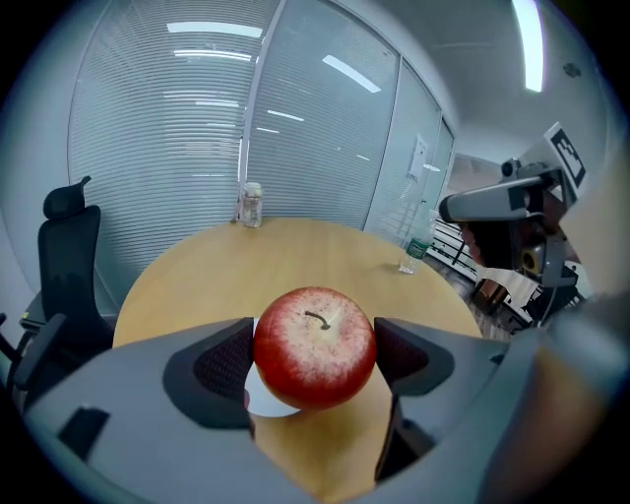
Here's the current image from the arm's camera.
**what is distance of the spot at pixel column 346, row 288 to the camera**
0.349 m

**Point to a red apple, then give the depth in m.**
column 315, row 346, 0.057 m

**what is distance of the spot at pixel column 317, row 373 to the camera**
0.051 m

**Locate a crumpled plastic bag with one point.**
I can't spot any crumpled plastic bag.

